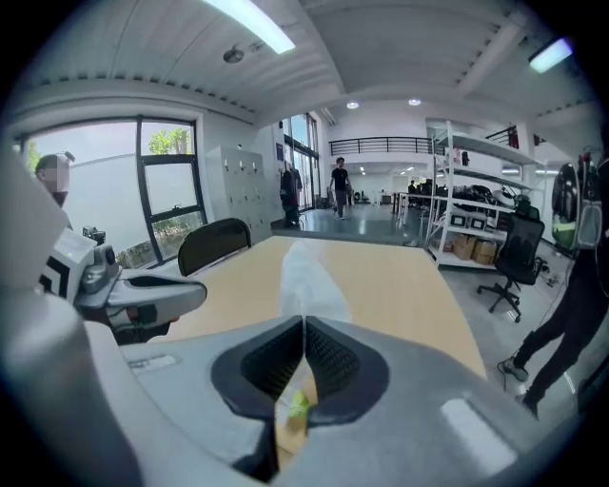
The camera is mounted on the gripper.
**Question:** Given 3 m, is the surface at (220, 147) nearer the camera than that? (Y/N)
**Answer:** Y

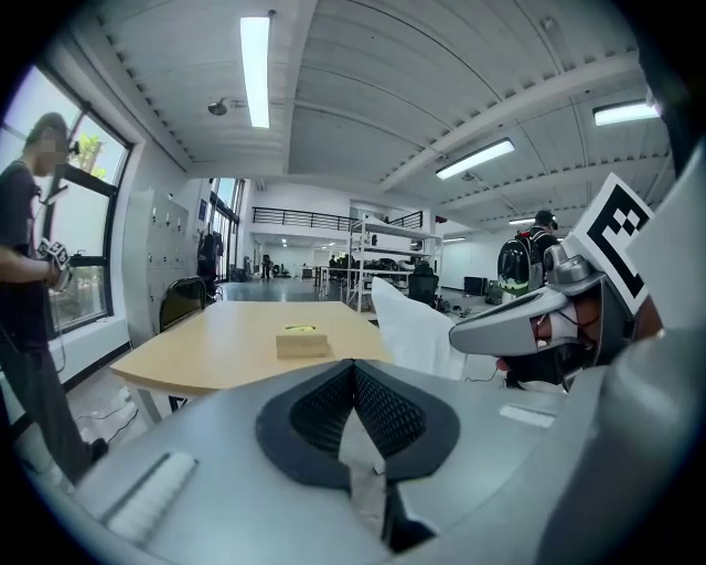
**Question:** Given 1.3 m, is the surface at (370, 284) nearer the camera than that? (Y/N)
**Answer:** N

